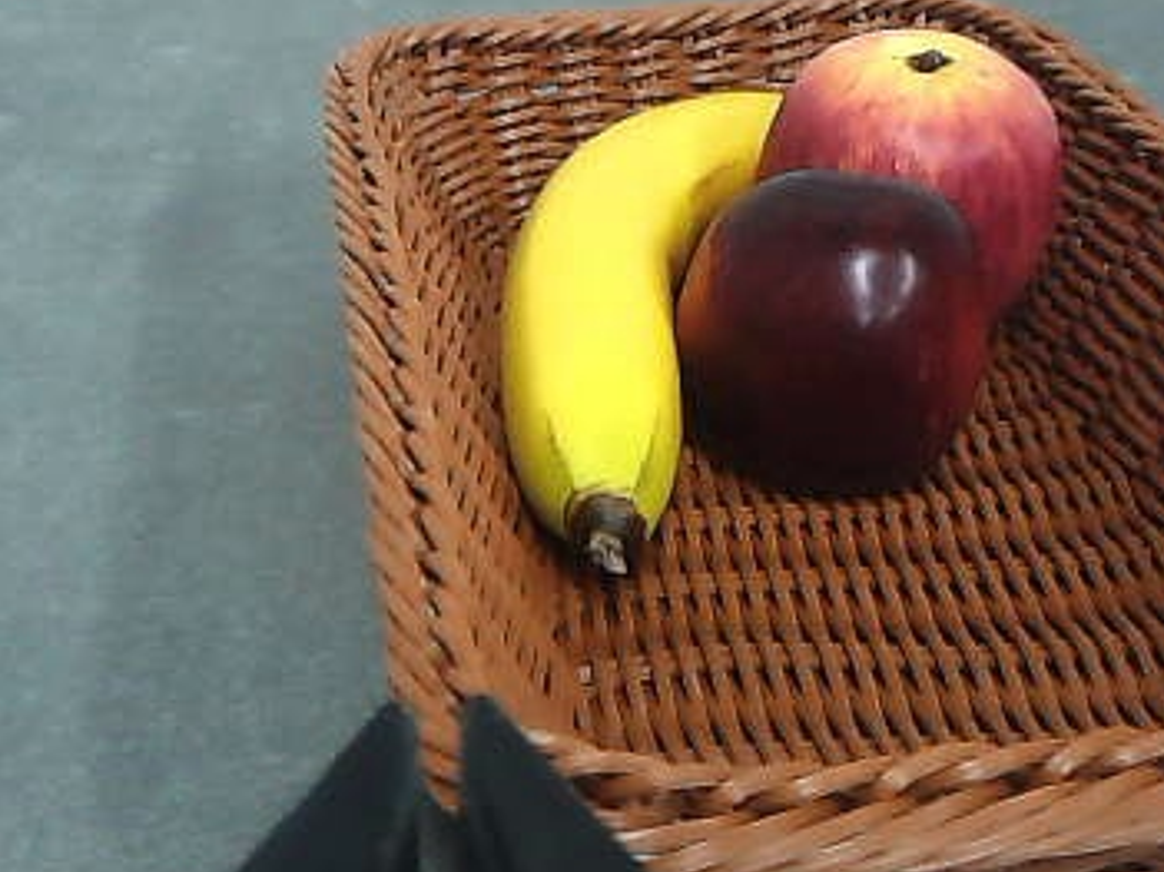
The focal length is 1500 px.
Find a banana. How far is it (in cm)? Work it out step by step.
Position in the image: (625, 207)
Endpoints: (504, 279), (670, 325)
Apparent size = √((670 - 504)² + (325 - 279)²) = 172 px
Actual size ≈ 4.0 cm
Distance = focal length · actual size / apparent size = 1500 · 4.0 / 172 = 34.9 cm
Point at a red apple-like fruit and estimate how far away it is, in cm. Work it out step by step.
Position in the image: (830, 323)
Endpoints: (834, 174), (834, 492)
Apparent size = 492 - 174 = 318 px
Actual size ≈ 6.7 cm
Distance = focal length · actual size / apparent size = 1500 · 6.7 / 318 = 31.6 cm
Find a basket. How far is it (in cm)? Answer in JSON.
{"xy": [1139, 661], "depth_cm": 28.2}
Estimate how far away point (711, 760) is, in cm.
26.8
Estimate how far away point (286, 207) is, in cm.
47.9
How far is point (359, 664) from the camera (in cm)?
30.2
